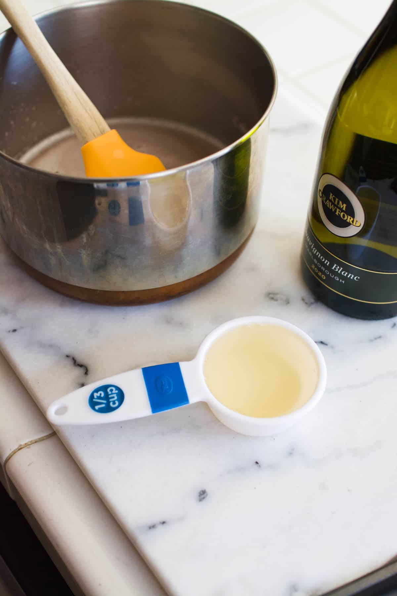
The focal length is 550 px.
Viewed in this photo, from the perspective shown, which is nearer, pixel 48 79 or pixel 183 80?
pixel 48 79

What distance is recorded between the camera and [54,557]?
445mm

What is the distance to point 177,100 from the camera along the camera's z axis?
25.3 inches

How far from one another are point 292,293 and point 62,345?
208 mm

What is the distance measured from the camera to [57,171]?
0.59 meters

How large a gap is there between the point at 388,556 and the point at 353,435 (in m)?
0.09

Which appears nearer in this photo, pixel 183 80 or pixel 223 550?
pixel 223 550

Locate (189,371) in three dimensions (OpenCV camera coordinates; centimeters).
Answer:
(-1, 5, 40)

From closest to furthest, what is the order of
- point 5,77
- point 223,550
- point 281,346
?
1. point 223,550
2. point 281,346
3. point 5,77

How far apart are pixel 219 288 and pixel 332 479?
193 mm

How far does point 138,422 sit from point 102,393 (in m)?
0.04

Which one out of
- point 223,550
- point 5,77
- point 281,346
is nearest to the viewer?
point 223,550

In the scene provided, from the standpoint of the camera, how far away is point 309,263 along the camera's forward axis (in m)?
0.48

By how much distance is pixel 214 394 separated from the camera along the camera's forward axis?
40 centimetres

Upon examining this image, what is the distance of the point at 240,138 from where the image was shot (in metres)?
0.39

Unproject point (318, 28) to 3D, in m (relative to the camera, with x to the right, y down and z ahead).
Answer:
(0.19, -0.43, 0.87)

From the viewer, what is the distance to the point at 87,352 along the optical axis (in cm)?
45

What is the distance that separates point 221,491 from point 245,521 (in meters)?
0.03

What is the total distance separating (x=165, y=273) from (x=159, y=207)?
68 millimetres

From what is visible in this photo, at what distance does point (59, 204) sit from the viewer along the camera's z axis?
0.38 metres

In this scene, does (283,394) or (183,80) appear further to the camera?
(183,80)

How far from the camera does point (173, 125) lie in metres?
0.66

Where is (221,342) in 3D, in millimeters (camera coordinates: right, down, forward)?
(18, 35, 429)
